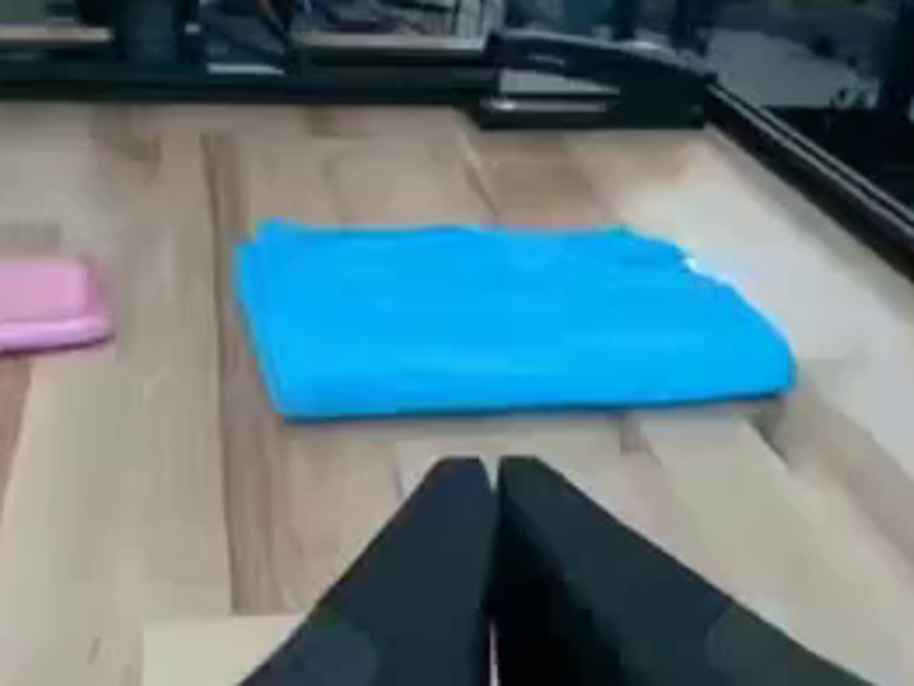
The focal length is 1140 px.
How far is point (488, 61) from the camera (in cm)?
72.6
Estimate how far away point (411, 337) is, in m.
0.442
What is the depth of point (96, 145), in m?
0.639
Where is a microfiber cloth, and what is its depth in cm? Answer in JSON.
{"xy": [499, 316], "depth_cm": 45.9}
